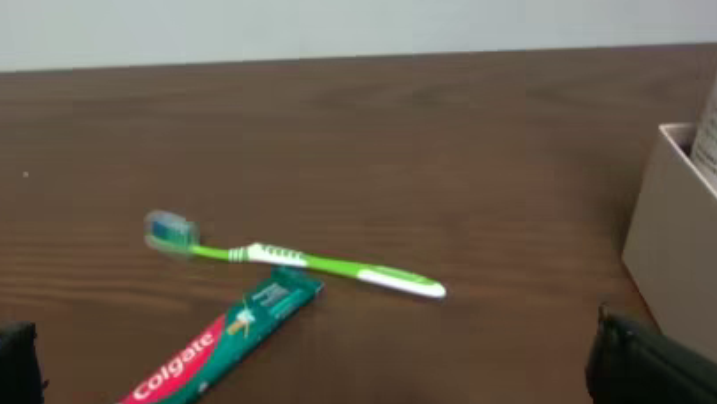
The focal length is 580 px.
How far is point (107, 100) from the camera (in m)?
0.578
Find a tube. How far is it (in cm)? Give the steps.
Pixel: (176, 385)
Edges: (181, 350), (212, 384)
Size in the image = √((212 − 181)² + (384 − 350)²) = 46 px
Physical size ≈ 2.2 cm
Depth = focal length × physical size / size in the image = 580 × 2.2 / 46 = 27.7 cm
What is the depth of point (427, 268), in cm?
34.5
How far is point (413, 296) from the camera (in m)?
0.326
